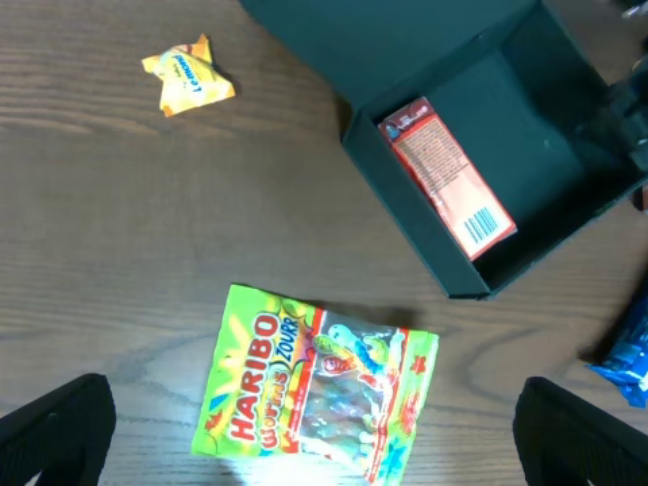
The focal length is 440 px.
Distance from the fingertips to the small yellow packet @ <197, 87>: 35 cm.
